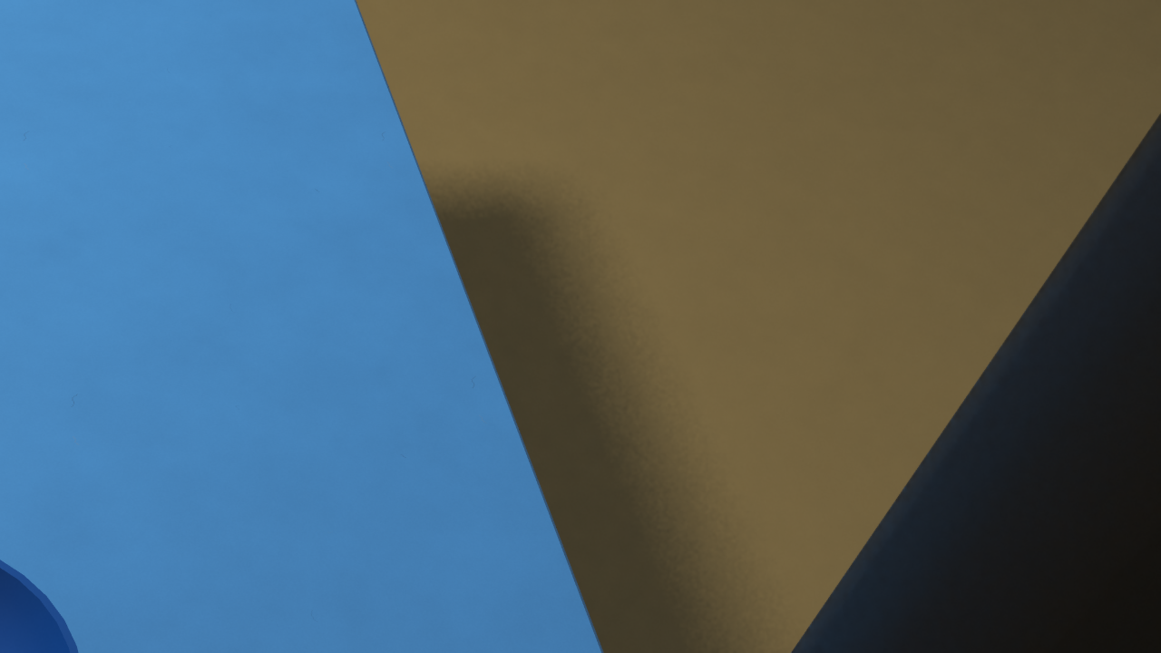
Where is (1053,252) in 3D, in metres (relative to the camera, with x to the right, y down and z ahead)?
(0.528, -0.082, 2.281)

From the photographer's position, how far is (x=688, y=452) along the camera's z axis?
1902mm

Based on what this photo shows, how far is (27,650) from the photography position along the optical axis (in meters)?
0.76

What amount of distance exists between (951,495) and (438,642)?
0.63m

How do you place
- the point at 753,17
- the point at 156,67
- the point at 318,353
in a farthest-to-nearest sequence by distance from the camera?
the point at 753,17
the point at 156,67
the point at 318,353

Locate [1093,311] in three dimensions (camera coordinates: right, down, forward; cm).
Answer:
(5.0, -0.1, 19.8)

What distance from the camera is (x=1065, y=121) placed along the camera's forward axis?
249.1 cm

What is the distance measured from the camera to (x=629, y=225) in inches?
83.96

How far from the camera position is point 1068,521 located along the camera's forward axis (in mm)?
203

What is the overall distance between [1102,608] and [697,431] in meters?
1.73

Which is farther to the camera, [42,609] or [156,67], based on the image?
[156,67]

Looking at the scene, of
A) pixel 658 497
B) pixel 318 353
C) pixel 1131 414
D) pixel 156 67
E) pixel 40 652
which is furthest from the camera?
pixel 658 497

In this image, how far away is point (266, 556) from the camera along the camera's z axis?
0.85m

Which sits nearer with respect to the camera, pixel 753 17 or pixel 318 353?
pixel 318 353

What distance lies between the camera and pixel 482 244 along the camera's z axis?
2.05m

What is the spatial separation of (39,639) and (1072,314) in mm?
624

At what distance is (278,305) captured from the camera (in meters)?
0.96

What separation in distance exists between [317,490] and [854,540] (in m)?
1.06

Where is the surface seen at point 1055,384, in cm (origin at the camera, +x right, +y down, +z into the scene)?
(4.7, 0.6, 20.4)

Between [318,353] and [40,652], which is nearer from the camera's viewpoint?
[40,652]

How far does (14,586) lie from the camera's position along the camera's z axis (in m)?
0.77

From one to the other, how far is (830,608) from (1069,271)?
0.07m
